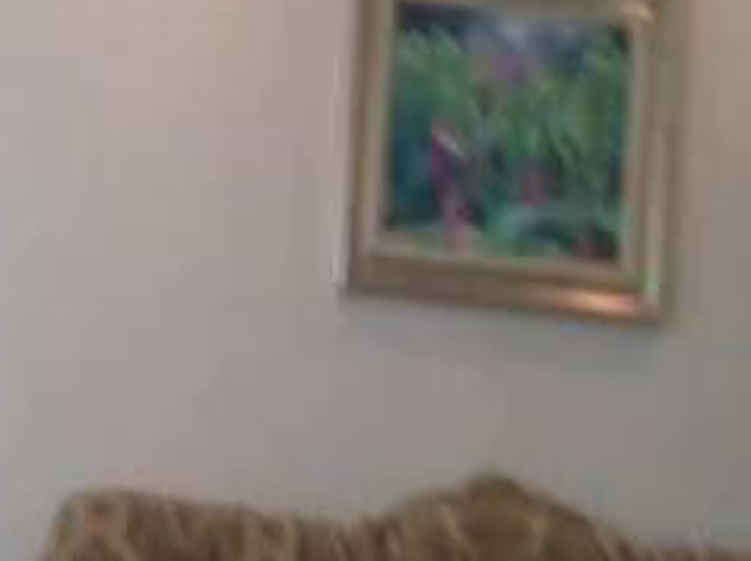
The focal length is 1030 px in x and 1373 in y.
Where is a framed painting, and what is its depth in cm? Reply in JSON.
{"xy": [511, 77], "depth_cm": 252.5}
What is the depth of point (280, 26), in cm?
253.2
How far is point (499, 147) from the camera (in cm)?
252.5
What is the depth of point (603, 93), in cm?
252.9
